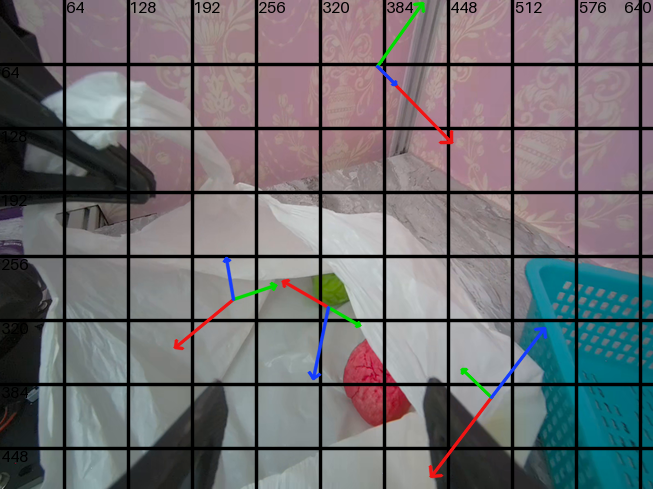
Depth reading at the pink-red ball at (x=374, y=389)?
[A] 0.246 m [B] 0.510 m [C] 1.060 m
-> [A]
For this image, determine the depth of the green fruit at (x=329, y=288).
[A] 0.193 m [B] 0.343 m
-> [B]
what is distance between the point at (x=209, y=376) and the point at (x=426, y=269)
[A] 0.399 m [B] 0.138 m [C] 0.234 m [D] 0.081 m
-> [C]
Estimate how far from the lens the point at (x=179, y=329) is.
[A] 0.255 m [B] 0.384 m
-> [A]
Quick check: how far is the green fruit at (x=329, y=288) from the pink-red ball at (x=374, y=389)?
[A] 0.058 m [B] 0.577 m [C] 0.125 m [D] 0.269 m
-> [C]
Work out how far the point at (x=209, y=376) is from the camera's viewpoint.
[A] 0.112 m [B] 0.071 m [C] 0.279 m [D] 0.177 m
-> [C]
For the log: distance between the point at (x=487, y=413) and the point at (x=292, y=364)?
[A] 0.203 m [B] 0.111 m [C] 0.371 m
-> [A]
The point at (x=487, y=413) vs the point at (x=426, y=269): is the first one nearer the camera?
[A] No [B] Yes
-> [B]
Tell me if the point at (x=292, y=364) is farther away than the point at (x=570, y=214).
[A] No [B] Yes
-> [A]
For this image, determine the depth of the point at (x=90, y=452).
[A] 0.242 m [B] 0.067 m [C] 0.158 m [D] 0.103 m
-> [C]
